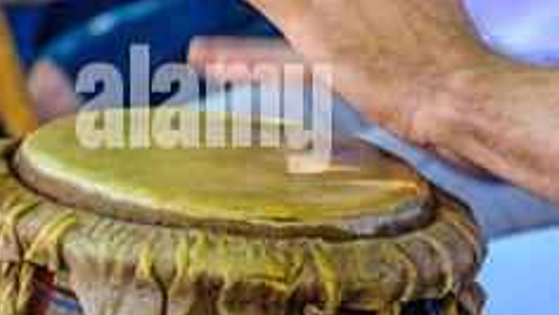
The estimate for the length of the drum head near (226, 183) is 0.21 m.
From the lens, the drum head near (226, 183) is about 1.26 m away.
